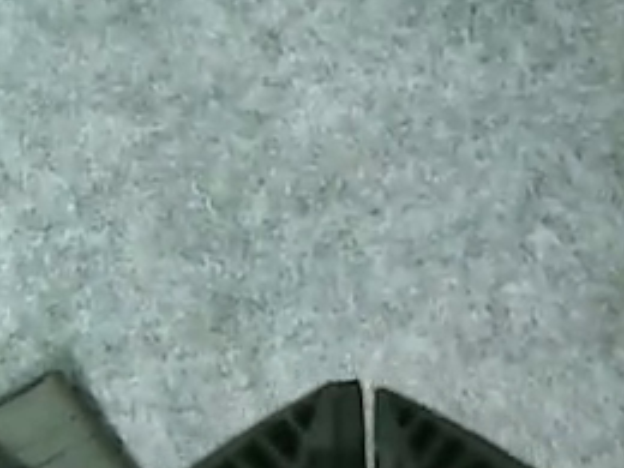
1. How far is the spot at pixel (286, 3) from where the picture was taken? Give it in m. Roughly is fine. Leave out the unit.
0.25
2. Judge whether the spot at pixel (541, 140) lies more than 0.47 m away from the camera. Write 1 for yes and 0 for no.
0
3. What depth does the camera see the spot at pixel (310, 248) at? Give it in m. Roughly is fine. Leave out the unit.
0.26
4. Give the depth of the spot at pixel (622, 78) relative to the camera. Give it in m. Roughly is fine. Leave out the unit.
0.24
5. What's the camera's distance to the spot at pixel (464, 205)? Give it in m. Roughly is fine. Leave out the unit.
0.25
